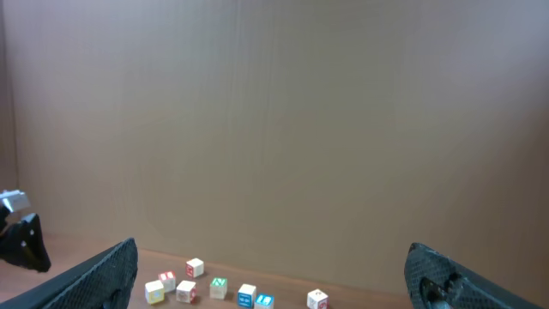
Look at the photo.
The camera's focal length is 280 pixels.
Operator: Who's closer to the camera, pixel (316, 54) or pixel (18, 106)?
Robot: pixel (316, 54)
Operator: I want to know how far pixel (90, 81) is from the camera.
Robot: 0.769 metres
Operator: How far is pixel (503, 251) from where the picture was taken?
Robot: 0.560 metres
Operator: i need the depth for pixel (358, 123)
Robot: 0.603 metres
Operator: closer to camera: pixel (498, 41) or pixel (135, 286)?
Robot: pixel (498, 41)
Operator: Measure pixel (316, 54) to pixel (18, 106), straight line.
Robot: 0.910 metres
